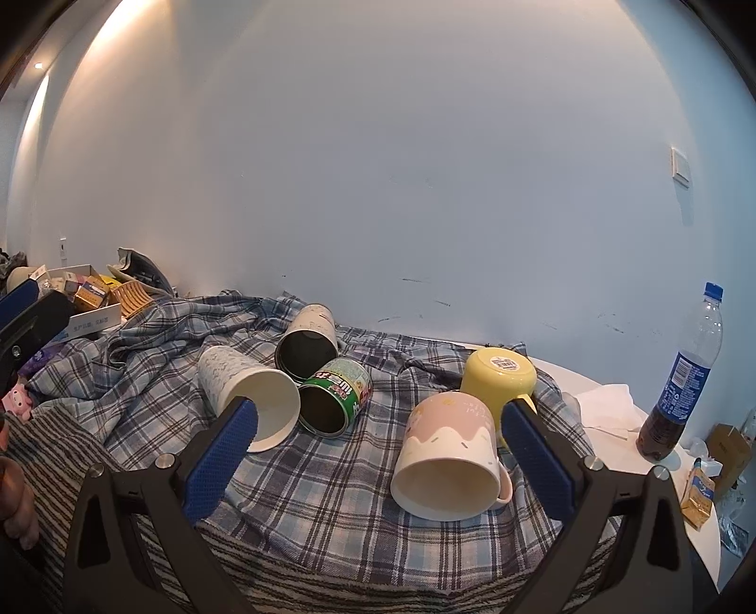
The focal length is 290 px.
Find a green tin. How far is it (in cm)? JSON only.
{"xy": [338, 395], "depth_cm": 26.8}
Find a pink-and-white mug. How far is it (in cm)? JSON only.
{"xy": [449, 461], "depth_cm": 17.0}
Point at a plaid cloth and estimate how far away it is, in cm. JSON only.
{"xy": [331, 496], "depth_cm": 21.3}
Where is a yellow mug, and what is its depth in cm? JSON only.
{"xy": [501, 376], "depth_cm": 26.5}
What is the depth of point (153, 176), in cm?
52.6
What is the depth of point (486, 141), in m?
0.441
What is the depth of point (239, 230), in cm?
55.5
